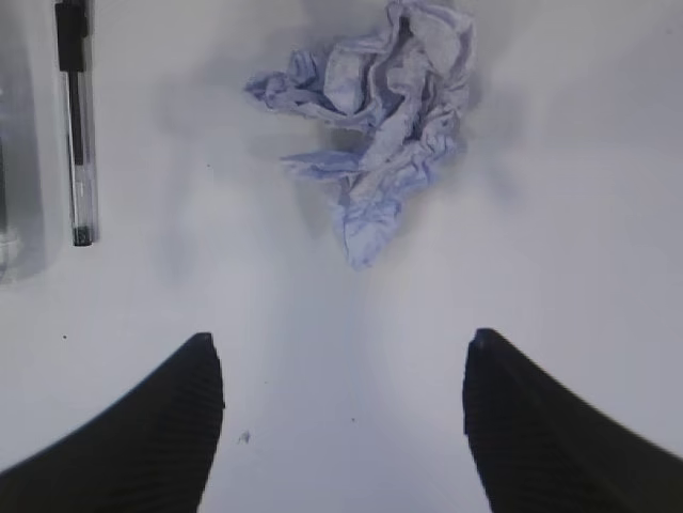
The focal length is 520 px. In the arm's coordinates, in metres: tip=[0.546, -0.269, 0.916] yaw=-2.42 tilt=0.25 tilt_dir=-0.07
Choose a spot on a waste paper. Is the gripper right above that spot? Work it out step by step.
Waste paper: pixel (375, 117)
Where the gripper would land: (376, 237)
Gap right in the picture ≈ -0.002 m
Gap up in the picture ≈ 0.049 m
Picture right, in the arm's axes = (cos(yaw), sin(yaw)) = (cos(-2.42), sin(-2.42)) = (-0.751, -0.661)
Picture up, in the arm's axes = (-sin(yaw), cos(yaw)) = (0.661, -0.751)
Move = gap right × picture right + gap up × picture up = -0.002 × (-0.751, -0.661) + 0.049 × (0.661, -0.751) = (0.034, -0.035) m
Target = tip + move = (0.546, -0.269) + (0.034, -0.035) = (0.580, -0.304) m
Length of the move = √(0.034² + (-0.035)²) = 0.049 m
Lined up (within 0.02 m)? 0.049 ≥ 0.02, so no
